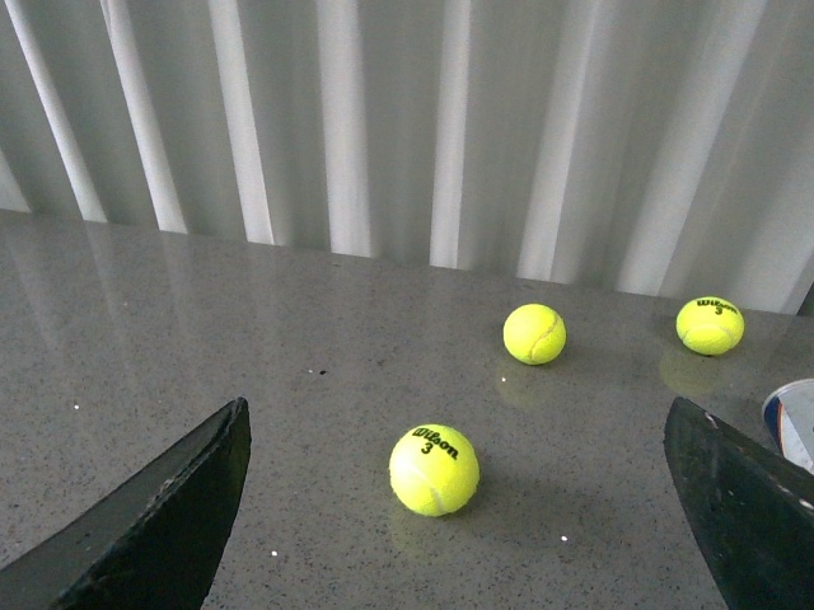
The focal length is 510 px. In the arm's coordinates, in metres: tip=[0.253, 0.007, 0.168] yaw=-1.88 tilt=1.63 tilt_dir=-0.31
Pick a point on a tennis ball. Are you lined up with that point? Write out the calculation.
Tennis ball: pixel (434, 463)
Spot straight below the gripper: below the image
Gap right in the image ≈ 0.017 m
Gap up in the image ≈ 0.192 m
Image right, in the arm's axes = (cos(yaw), sin(yaw)) = (cos(-1.88), sin(-1.88)) = (-0.304, -0.953)
Image up, in the arm's axes = (-sin(yaw), cos(yaw)) = (0.953, -0.304)
Move = gap right * image right + gap up * image up = 0.017 * (-0.304, -0.953) + 0.192 * (0.953, -0.304) = (0.178, -0.075) m
Target = tip + move = (0.253, 0.007) + (0.178, -0.075) = (0.431, -0.068) m
Distance to move = sqrt(0.178^2 + (-0.075)^2) = 0.193 m
Lined up (within 0.02 m)? 0.193 >= 0.02, so no
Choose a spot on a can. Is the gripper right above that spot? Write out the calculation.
Can: pixel (790, 406)
Spot straight below the gripper: below the image
Gap right in the image ≈ 0.305 m
Gap up in the image ≈ 0.244 m
Image right, in the arm's axes = (cos(yaw), sin(yaw)) = (cos(-1.88), sin(-1.88)) = (-0.304, -0.953)
Image up, in the arm's axes = (-sin(yaw), cos(yaw)) = (0.953, -0.304)
Move = gap right * image right + gap up * image up = 0.305 * (-0.304, -0.953) + 0.244 * (0.953, -0.304) = (0.140, -0.365) m
Target = tip + move = (0.253, 0.007) + (0.140, -0.365) = (0.393, -0.358) m
Distance to move = sqrt(0.140^2 + (-0.365)^2) = 0.391 m
Lined up (within 0.02 m)? 0.391 >= 0.02, so no
